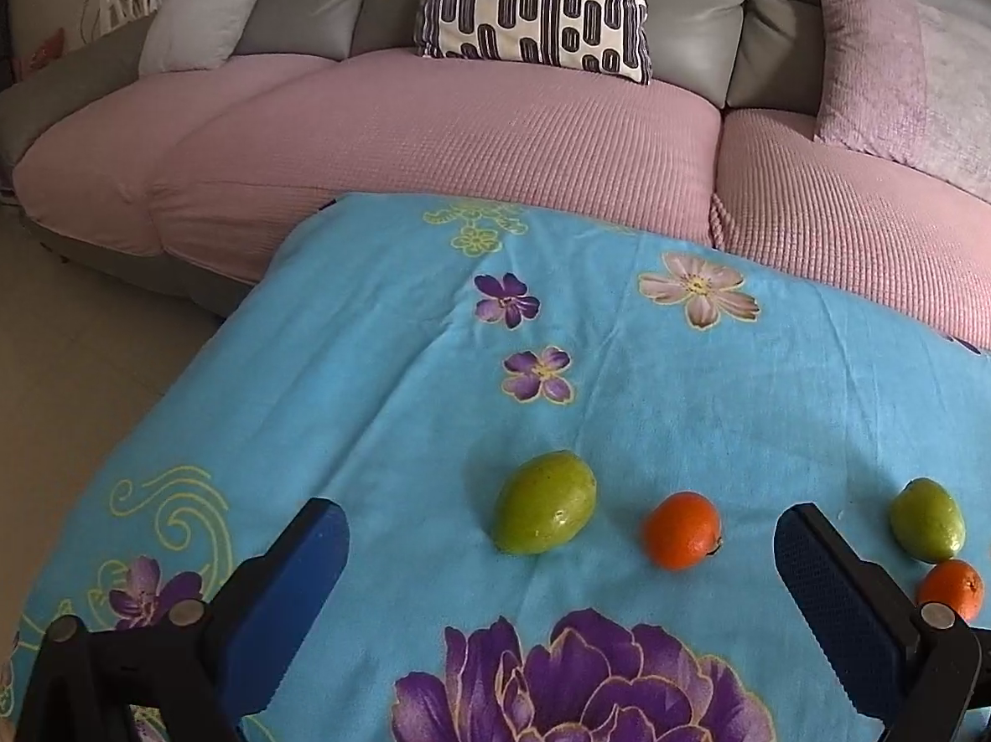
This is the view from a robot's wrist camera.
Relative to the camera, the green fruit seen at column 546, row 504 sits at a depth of 20.9 cm.
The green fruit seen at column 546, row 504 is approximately 4.2 cm in width.
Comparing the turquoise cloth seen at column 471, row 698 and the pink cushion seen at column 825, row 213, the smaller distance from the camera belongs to the turquoise cloth.
